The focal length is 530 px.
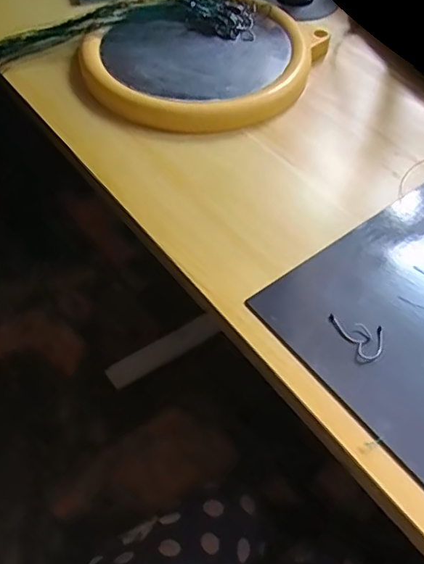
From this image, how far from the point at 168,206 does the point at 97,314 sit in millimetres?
955

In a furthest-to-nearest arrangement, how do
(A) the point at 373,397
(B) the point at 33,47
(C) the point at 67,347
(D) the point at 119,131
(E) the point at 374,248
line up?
(C) the point at 67,347, (B) the point at 33,47, (D) the point at 119,131, (E) the point at 374,248, (A) the point at 373,397

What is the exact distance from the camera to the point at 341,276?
1.037 feet

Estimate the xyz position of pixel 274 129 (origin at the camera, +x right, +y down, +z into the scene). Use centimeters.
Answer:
(4.7, -11.4, 40.1)

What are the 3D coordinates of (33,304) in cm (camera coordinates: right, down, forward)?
(-43.4, 5.4, 127.0)

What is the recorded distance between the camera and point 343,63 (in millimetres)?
455

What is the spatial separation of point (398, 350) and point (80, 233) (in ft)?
3.813

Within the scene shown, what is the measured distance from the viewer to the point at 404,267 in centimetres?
32.1

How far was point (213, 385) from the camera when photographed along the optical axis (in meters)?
1.103

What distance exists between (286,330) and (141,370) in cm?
86.2

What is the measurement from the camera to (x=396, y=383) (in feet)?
0.904

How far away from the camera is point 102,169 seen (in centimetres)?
36.3

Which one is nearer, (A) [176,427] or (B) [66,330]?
(A) [176,427]

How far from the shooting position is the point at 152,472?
105.8 centimetres

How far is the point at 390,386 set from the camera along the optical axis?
10.81 inches

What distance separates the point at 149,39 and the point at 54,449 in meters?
0.850

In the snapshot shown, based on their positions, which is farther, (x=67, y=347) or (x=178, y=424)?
(x=67, y=347)

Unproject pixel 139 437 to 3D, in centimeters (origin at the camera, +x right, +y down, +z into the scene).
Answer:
(-14.9, 32.1, 107.5)

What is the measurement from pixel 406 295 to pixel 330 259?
49 millimetres

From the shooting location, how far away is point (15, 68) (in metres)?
0.430

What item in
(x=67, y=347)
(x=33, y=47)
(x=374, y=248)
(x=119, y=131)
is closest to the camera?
(x=374, y=248)

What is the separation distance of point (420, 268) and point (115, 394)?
877 millimetres
